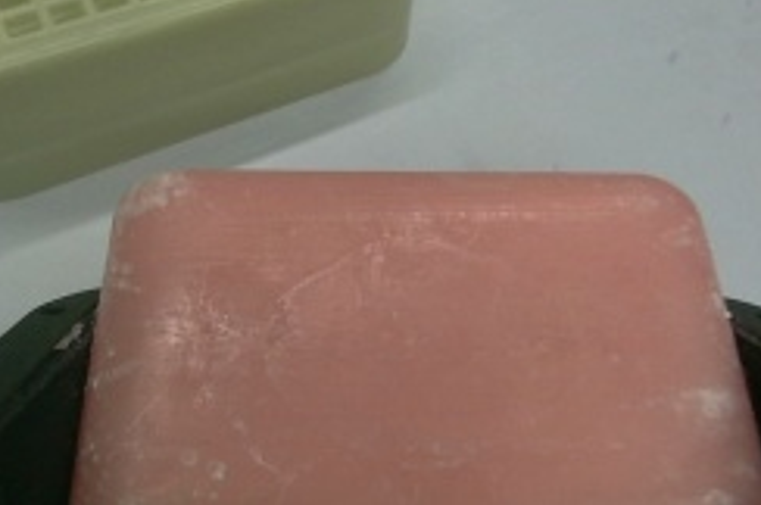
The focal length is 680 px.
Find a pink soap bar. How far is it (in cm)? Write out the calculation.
Position in the image: (419, 419)
Endpoints: (88, 389), (743, 389)
Size in pixels = 743 - 88 = 655 px
True size ~ 7.2 cm
Depth = focal length * true size / size in pixels = 680 * 7.2 / 655 = 7.5 cm
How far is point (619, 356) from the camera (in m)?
0.074
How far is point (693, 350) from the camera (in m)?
0.075
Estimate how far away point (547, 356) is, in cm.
7.4
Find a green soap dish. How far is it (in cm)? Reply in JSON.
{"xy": [57, 38], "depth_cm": 12.5}
